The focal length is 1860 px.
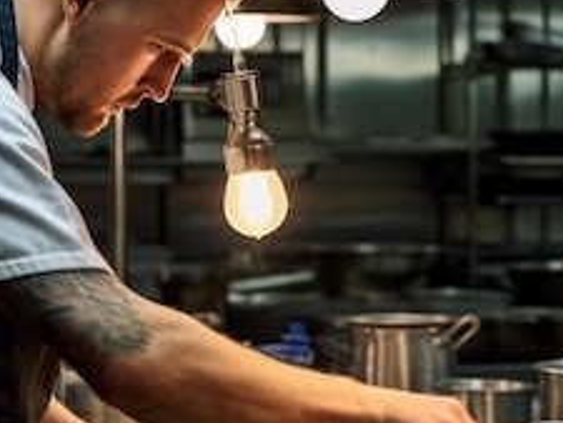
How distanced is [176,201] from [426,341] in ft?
12.3

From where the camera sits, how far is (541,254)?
7300mm

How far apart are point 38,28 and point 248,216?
0.57 meters

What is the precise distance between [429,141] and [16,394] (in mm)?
4769

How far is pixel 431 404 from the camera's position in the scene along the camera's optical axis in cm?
229

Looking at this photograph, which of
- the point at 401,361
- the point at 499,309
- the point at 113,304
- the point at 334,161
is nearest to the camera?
the point at 113,304

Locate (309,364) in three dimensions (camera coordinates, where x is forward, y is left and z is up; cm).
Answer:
(427, -6, -35)

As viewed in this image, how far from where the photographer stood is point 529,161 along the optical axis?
712cm

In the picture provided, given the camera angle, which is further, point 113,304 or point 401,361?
point 401,361

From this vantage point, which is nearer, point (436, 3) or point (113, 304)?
point (113, 304)

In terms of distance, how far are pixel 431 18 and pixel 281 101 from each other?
825 mm

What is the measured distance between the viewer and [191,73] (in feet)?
22.3

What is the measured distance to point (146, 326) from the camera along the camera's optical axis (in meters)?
2.15

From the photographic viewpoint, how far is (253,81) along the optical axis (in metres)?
3.02

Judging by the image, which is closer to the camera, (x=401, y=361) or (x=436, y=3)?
(x=401, y=361)

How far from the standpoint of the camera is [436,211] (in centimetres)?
760

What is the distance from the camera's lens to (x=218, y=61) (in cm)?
703

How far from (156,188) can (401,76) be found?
1.13 m

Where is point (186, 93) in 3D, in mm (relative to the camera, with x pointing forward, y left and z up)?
(3679, 187, 232)

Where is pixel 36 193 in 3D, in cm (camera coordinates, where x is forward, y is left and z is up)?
(216, 28, 2)

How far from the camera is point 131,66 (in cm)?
255

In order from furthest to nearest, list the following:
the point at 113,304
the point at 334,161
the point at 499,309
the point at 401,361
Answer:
the point at 334,161, the point at 499,309, the point at 401,361, the point at 113,304

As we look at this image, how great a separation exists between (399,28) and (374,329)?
404 cm
